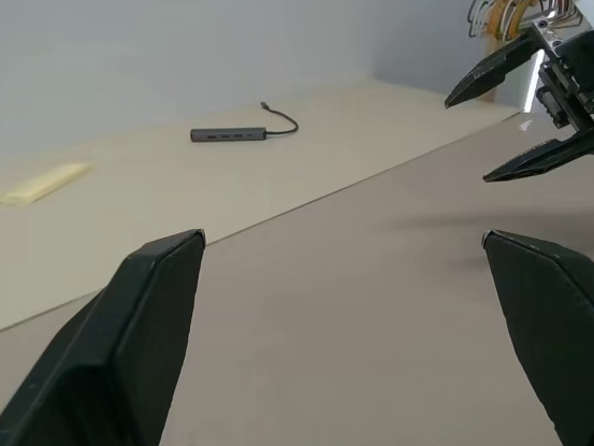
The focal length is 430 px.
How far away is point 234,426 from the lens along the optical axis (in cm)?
22.1

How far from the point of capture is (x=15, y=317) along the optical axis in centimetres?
30.7

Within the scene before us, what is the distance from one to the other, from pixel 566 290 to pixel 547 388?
2.0cm

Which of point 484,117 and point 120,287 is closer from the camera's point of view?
point 120,287

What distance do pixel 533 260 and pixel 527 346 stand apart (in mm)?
18

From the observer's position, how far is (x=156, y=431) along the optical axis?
0.234 feet

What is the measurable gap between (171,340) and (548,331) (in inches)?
2.76

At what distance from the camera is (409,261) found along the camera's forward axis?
336 mm

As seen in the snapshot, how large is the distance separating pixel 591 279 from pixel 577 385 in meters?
0.02

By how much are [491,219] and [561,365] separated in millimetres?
357

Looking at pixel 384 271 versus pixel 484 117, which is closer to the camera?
pixel 384 271

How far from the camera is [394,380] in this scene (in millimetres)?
239

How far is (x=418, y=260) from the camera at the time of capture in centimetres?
33.8

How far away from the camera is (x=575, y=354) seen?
0.07 m

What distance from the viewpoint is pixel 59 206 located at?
18.25 inches

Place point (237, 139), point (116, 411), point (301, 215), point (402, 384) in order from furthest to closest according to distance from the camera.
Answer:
point (237, 139), point (301, 215), point (402, 384), point (116, 411)

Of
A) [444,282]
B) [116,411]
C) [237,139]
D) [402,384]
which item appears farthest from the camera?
[237,139]

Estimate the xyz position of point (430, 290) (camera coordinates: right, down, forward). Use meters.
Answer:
(0.096, 0.049, 0.303)

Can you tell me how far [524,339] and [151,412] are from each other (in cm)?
7.4

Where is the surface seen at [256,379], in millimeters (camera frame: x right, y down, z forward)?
(-24, 91, 244)

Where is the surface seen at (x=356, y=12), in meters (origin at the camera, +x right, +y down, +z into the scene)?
(0.121, -0.434, 0.860)

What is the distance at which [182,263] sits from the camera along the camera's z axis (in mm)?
85
